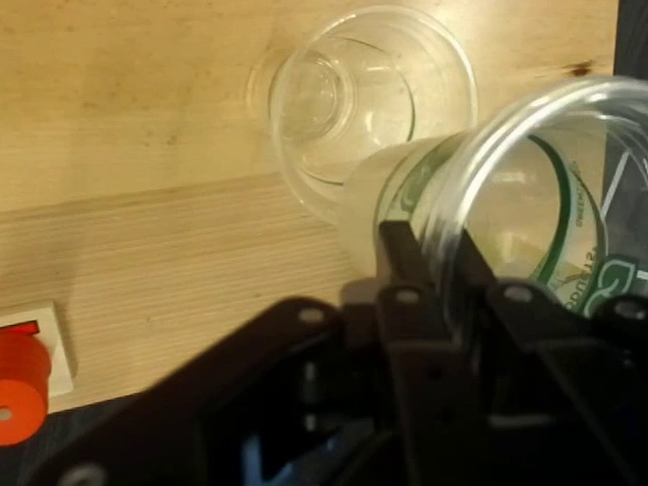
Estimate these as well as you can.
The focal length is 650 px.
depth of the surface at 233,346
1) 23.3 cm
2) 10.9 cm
2
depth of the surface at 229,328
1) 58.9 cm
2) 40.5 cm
2
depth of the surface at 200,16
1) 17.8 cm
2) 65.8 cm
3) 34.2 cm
3
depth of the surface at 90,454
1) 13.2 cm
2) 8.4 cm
2
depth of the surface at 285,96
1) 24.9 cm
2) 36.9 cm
2
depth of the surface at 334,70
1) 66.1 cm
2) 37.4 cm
2
